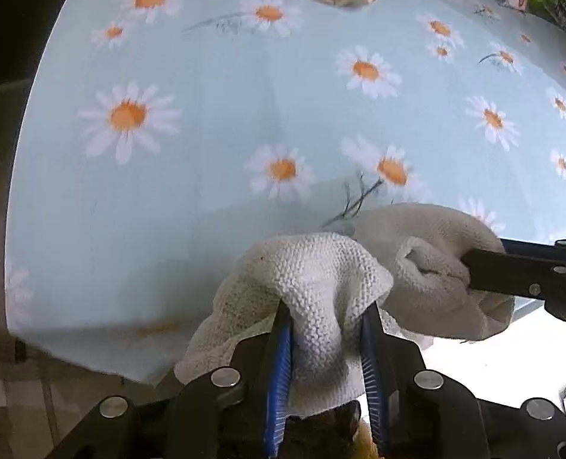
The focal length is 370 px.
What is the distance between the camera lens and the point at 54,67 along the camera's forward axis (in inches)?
8.19

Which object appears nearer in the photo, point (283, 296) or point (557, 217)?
point (283, 296)

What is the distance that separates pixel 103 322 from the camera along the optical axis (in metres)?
0.161

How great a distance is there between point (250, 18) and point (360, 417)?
0.511 metres

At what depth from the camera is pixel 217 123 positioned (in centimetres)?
21.9

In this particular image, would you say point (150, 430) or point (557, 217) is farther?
point (557, 217)

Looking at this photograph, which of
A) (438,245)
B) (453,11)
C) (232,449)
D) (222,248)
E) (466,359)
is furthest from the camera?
(466,359)

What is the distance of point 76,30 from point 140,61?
7.4 cm

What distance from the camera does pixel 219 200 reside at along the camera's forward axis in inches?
7.84

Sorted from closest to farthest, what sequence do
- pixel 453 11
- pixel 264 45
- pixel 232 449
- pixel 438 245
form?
1. pixel 232 449
2. pixel 438 245
3. pixel 264 45
4. pixel 453 11

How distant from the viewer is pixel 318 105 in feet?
0.803

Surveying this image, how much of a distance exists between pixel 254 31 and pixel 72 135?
16.1cm

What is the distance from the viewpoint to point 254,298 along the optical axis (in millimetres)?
121

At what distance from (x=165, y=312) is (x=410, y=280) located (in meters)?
0.113

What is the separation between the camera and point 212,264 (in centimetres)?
18.5

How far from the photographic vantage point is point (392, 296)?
0.146 m

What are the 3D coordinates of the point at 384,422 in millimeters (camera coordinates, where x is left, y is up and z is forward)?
(-20, -42, 69)

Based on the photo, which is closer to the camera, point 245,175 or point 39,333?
point 39,333

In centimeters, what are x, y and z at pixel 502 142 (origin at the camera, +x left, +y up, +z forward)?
(-19.7, 7.9, 28.4)

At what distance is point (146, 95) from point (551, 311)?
250mm

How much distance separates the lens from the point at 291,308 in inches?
4.09

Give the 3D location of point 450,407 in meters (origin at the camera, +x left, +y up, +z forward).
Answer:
(-0.034, -0.038, 0.066)

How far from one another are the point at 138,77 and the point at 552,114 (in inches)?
17.22
